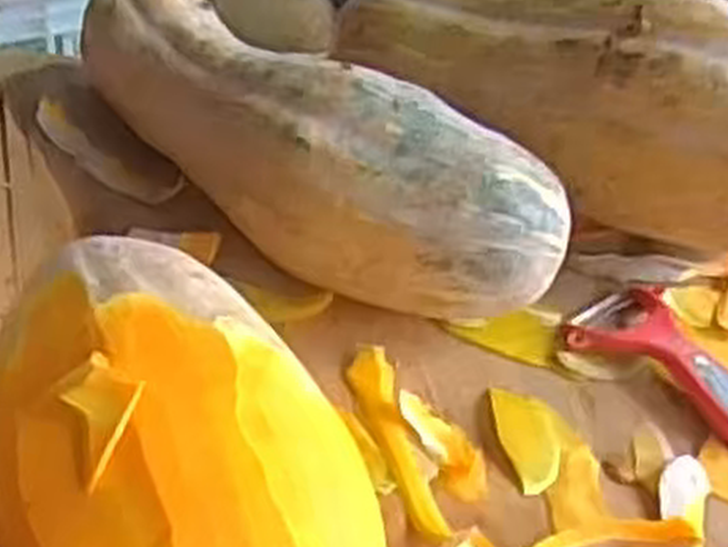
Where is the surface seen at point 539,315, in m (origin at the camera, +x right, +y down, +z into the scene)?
(0.101, 0.025, 0.697)

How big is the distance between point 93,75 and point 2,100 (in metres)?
0.06

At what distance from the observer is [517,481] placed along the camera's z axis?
0.61 meters

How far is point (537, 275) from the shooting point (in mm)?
628

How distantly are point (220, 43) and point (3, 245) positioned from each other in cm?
17.1

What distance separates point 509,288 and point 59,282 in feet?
0.81

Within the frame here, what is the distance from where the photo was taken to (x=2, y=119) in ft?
2.41

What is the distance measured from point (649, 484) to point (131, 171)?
35.1 centimetres

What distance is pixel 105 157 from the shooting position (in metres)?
0.72

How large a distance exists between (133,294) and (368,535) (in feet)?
0.44

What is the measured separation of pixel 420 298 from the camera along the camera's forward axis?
2.081 feet

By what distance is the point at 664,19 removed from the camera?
67.6 cm

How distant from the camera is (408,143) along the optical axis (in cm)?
61.3

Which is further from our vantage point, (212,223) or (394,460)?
(212,223)

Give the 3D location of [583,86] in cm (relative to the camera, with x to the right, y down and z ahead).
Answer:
(12.2, -10.4, 68.3)

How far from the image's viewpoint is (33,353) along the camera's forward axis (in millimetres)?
461

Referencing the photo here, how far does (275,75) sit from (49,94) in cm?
19.4

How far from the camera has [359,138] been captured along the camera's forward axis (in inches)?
24.18

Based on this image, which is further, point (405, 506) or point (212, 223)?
point (212, 223)

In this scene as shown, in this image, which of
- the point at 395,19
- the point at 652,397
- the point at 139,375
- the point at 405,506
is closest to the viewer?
the point at 139,375

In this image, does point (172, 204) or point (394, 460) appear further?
point (172, 204)

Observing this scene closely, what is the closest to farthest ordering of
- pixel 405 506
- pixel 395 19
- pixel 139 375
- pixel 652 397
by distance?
pixel 139 375 → pixel 405 506 → pixel 652 397 → pixel 395 19

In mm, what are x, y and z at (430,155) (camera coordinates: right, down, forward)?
(33, -60, 612)
